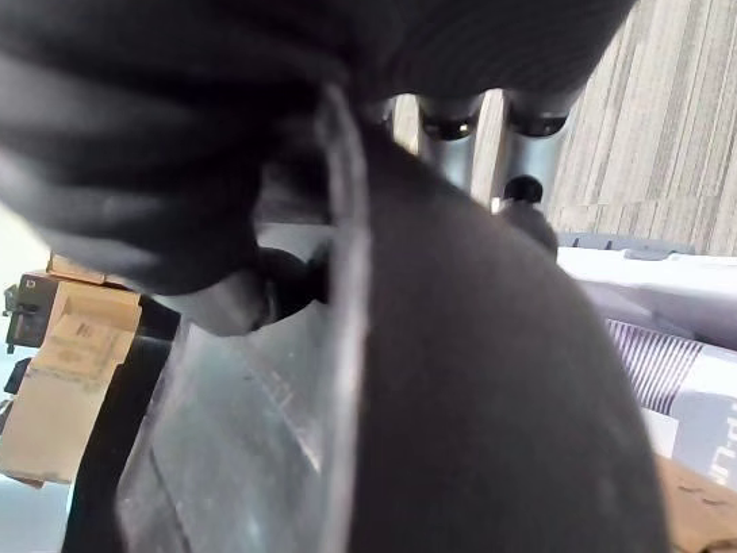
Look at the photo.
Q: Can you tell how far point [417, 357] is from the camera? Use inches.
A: approx. 2.5 in
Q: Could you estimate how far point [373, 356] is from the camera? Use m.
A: approx. 0.061 m
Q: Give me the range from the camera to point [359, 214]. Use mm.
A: approx. 72 mm
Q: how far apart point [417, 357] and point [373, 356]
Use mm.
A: approx. 7 mm
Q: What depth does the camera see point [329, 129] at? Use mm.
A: approx. 72 mm
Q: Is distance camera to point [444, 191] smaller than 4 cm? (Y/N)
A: N
